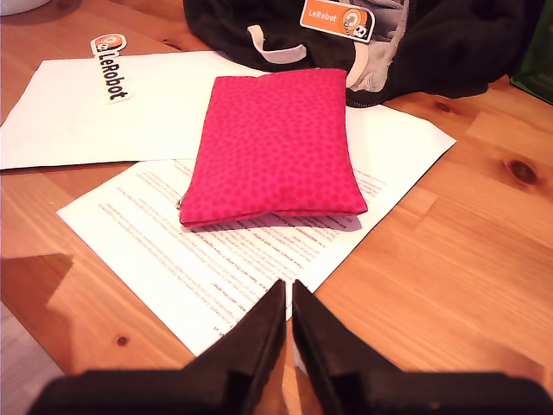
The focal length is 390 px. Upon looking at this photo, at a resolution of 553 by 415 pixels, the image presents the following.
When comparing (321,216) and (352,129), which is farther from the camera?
(352,129)

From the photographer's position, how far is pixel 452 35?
14.73 inches

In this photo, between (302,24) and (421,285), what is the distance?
30.4 cm

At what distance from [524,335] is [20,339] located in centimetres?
30.5

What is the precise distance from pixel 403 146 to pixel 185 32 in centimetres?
32.0

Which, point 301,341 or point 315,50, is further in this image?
point 315,50

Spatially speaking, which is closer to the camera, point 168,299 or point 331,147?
point 168,299

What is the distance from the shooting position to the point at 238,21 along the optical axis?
470mm

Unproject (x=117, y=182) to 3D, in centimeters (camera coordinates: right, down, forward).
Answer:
(-13.7, -2.2, 32.7)

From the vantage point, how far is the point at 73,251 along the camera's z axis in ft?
0.935

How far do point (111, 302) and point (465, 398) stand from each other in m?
0.249

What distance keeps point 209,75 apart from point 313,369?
39.3 centimetres

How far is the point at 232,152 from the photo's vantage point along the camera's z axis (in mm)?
304

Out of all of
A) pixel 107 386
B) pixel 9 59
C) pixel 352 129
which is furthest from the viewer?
pixel 9 59

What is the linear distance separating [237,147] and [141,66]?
0.715ft

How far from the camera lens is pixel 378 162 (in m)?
0.332

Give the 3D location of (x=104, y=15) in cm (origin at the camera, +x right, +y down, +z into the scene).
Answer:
(-24.4, -26.6, 53.7)

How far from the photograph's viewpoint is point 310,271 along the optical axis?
267mm

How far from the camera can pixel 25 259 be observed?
0.281 metres

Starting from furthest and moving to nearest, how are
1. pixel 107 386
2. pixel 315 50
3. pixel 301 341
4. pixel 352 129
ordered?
pixel 315 50 > pixel 352 129 > pixel 301 341 > pixel 107 386

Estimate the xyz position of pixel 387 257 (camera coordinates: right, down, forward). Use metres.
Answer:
(0.073, 0.033, 0.273)

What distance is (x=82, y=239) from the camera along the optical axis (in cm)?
29.2

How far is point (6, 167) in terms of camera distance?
34.2 centimetres
